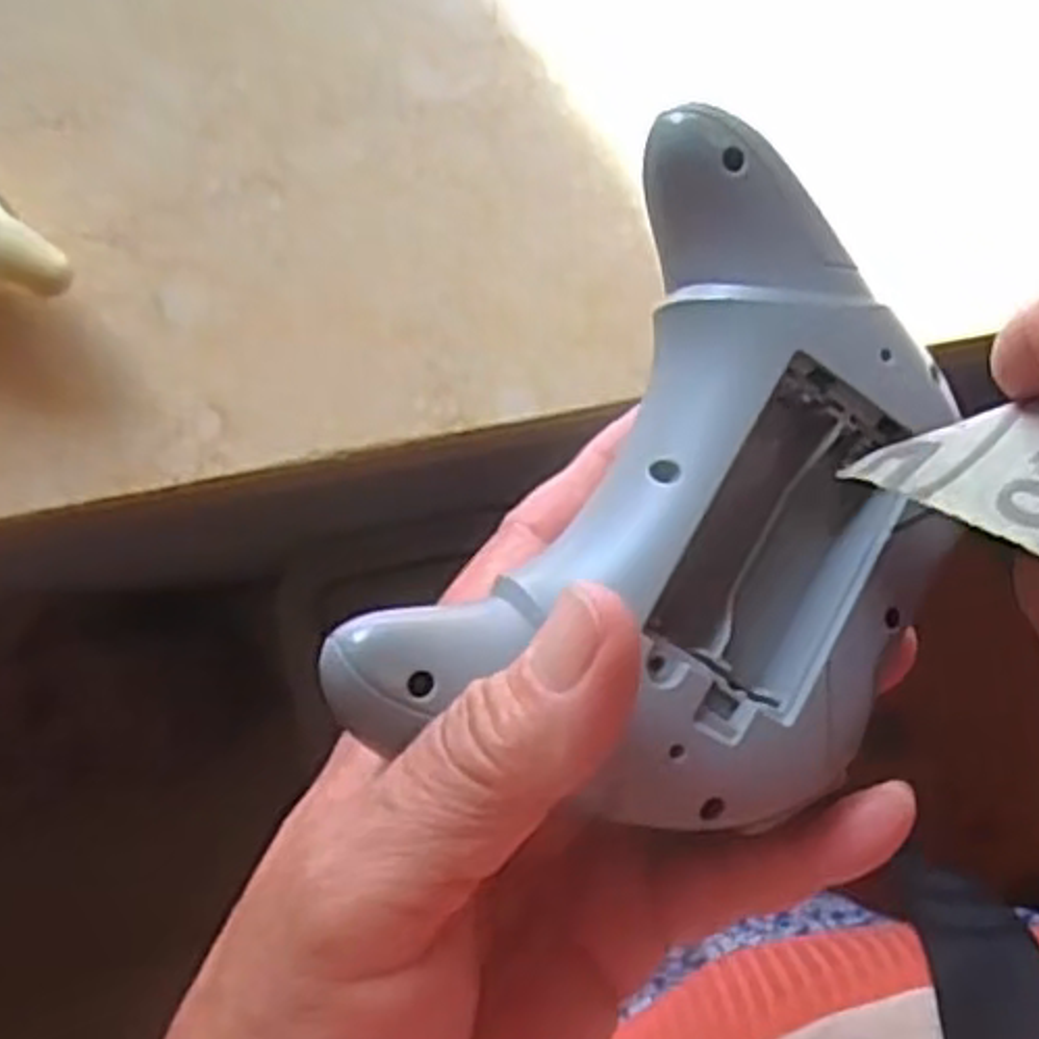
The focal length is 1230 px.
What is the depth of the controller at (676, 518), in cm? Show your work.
Edges: (763, 135), (375, 747)
Actual size ≈ 13.4 cm
Size in the image = √((763 - 375)² + (747 - 135)²) = 725 px
Depth = focal length × actual size / size in the image = 1230 × 13.4 / 725 = 22.7 cm
